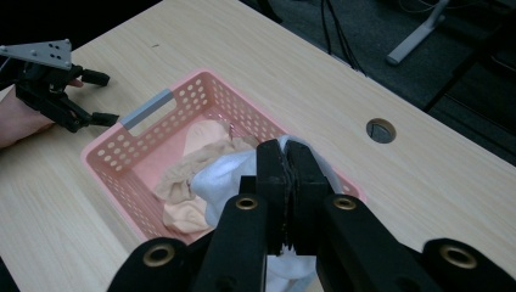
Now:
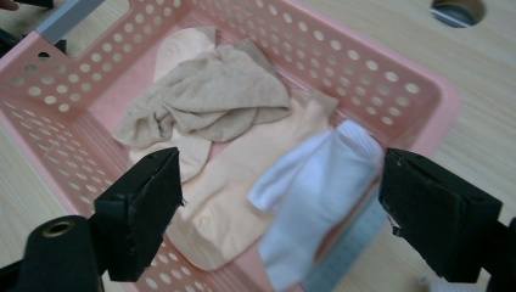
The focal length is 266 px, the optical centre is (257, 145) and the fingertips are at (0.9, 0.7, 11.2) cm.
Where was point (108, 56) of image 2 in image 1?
[155, 135]
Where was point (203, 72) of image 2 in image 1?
[222, 156]
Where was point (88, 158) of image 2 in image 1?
[136, 207]
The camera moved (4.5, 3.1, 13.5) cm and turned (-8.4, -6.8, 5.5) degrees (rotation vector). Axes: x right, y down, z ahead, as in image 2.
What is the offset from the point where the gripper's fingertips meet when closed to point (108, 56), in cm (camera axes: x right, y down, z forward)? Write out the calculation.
Same point in image 1: (155, 135)
Lens distortion: small
With the camera's turn undone = (155, 135) rotated by (8.4, 6.8, -5.5) degrees = (186, 105)
Disparity in x = 186 − 108 = 78 px
Pixels from centre = 186 − 257 = -71 px
Depth = (focal length × move right − pixels from centre × move ahead) / disparity = (266 × 4.5 − (-71) × 13.5) / 78 = (1197 − (-958.5)) / 78 = 2155.5 / 78 = 27.6 cm
Right of the camera ≈ -15.6 cm
Down from the camera ≈ -9.4 cm
Offset = (right, down, depth) − fingertips = (-15.6, -9.4, 27.6) − (0.9, 0.7, 11.2) = (-16.5, -10.1, 16.4) cm
Would closing now pinch that exact spot? no
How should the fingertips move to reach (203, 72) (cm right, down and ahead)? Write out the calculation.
Same point in image 1: (222, 156)
Lens distortion: small
With the camera's turn undone = (222, 156) rotated by (8.4, 6.8, -5.5) degrees = (253, 119)
Disparity in x = 253 − 203 = 50 px
Pixels from centre = 253 − 257 = -4 px
Depth = (focal length × move right − pixels from centre × move ahead) / disparity = (266 × 4.5 − (-4) × 13.5) / 50 = (1197 − (-54)) / 50 = 1251 / 50 = 25.0 cm
Right of the camera = (x − centre x) × depth / focal length = (203 − 257) × 25.0 / 266 = -5.1 cm
Down from the camera = (y − centre y) × depth / focal length = (72 − 145) × 25.0 / 266 = -6.9 cm
Offset = (right, down, depth) − fingertips = (-5.1, -6.9, 25.0) − (0.9, 0.7, 11.2) = (-6.0, -7.6, 13.8) cm
Would closing now pinch that exact spot? no
